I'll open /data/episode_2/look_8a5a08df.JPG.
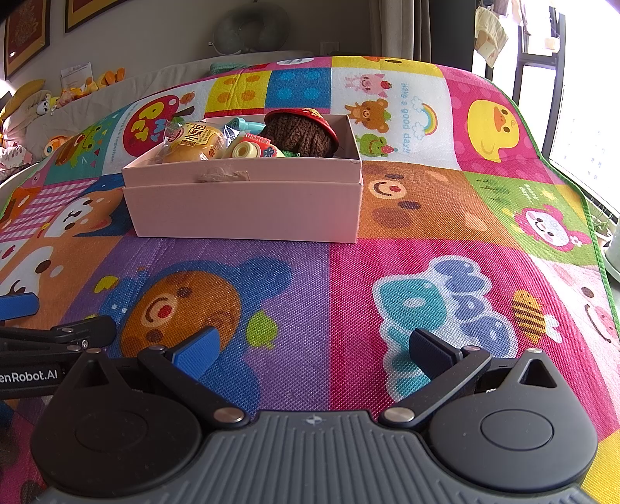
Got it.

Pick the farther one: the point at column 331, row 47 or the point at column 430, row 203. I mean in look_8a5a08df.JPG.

My answer is the point at column 331, row 47.

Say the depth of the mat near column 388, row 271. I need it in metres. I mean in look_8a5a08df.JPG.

Approximately 0.197 metres.

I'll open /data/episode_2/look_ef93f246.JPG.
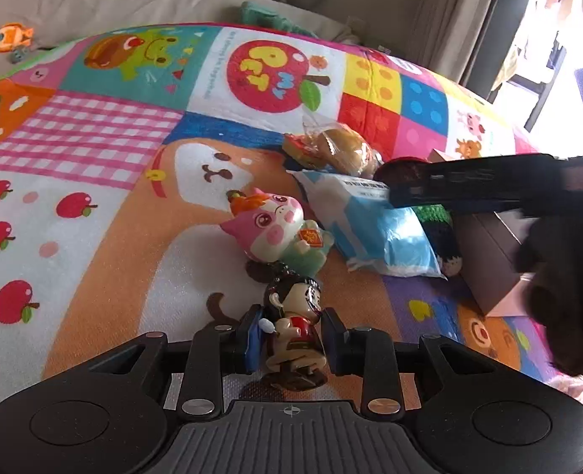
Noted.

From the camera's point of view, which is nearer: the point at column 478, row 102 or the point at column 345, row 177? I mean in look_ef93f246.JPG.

The nearer one is the point at column 345, row 177.

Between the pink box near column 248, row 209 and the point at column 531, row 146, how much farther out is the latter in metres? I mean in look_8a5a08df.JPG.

0.175 metres, approximately.

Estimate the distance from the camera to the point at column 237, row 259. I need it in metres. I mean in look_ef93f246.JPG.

Its depth is about 0.197 metres.

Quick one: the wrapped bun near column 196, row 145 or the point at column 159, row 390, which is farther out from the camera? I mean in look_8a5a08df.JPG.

I think the wrapped bun near column 196, row 145.

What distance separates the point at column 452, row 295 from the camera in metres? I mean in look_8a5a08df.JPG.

Roughly 0.178 metres.

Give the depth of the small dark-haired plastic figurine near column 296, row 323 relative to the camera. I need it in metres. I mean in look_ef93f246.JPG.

The camera is 0.131 metres from the small dark-haired plastic figurine near column 296, row 323.

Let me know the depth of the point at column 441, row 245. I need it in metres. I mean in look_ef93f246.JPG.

About 0.248 metres from the camera.

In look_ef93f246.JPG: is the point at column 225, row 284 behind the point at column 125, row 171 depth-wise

no

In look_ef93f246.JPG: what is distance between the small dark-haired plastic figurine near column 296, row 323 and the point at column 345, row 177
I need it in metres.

Best guess: 0.135 metres.

